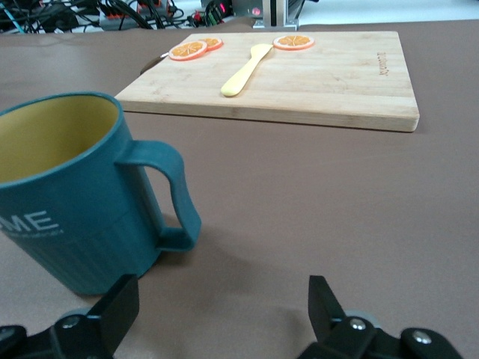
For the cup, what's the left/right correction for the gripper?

62mm left

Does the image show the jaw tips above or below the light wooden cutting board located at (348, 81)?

below

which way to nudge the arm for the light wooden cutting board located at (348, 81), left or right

right

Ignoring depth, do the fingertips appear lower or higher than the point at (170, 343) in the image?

higher

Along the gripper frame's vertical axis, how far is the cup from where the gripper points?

53mm up

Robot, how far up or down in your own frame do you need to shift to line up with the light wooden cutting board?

159mm up

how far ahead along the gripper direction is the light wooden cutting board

about 167mm

